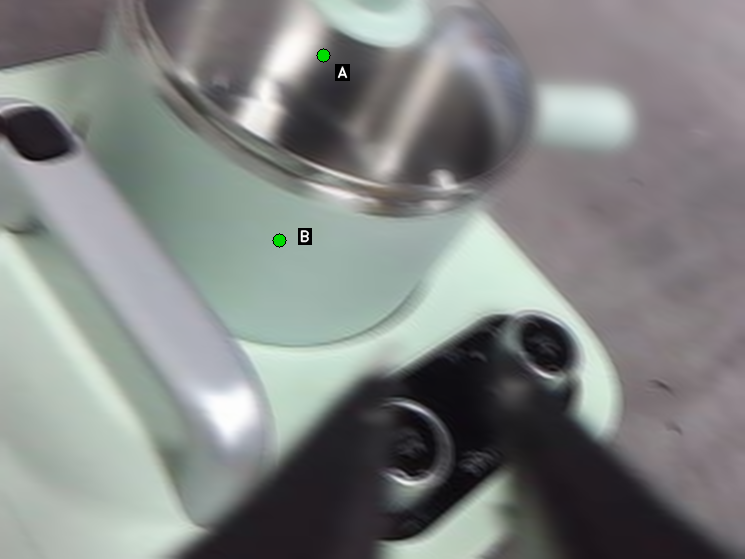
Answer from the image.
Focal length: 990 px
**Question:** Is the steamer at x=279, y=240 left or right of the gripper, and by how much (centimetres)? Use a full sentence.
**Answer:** Measured left/right from the fingertips, the steamer at x=279, y=240 sits 5.6 cm to the left.

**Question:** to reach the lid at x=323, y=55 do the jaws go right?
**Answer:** No

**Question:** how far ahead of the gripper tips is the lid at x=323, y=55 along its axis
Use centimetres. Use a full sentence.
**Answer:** Only counting the approach direction, the lid at x=323, y=55 is forward of the fingertip plane by 22.2 cm.

